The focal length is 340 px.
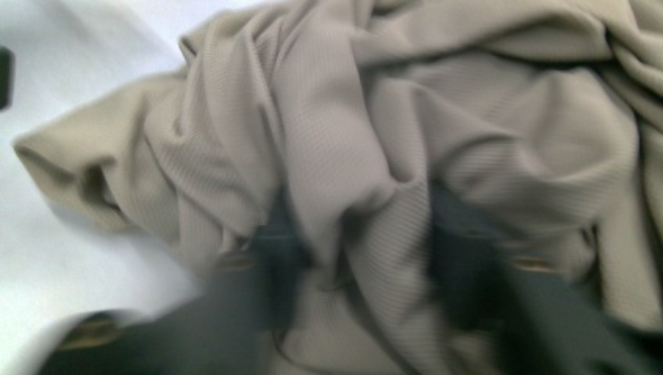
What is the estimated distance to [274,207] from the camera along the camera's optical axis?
7.8 cm

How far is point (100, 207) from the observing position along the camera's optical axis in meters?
0.088

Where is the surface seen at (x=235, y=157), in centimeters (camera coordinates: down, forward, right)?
(-0.7, 7.9, -2.2)

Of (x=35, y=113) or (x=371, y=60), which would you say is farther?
(x=35, y=113)

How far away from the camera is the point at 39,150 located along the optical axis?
0.262ft

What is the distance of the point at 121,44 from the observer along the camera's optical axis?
15.3cm

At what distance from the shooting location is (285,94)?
0.245 feet

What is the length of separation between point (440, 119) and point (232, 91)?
0.163 ft

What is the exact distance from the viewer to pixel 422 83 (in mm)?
81

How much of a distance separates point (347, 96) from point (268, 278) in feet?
0.139

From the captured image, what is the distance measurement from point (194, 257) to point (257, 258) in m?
0.024

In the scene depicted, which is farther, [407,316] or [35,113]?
[35,113]

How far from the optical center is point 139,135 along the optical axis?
0.277ft

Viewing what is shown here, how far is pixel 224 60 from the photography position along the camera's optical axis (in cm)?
8.5

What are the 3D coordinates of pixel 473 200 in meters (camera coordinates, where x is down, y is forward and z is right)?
(0.003, 0.081, 0.034)

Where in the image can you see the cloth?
[376, 141]

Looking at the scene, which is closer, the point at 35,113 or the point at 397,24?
the point at 397,24

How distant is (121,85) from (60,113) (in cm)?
2.5
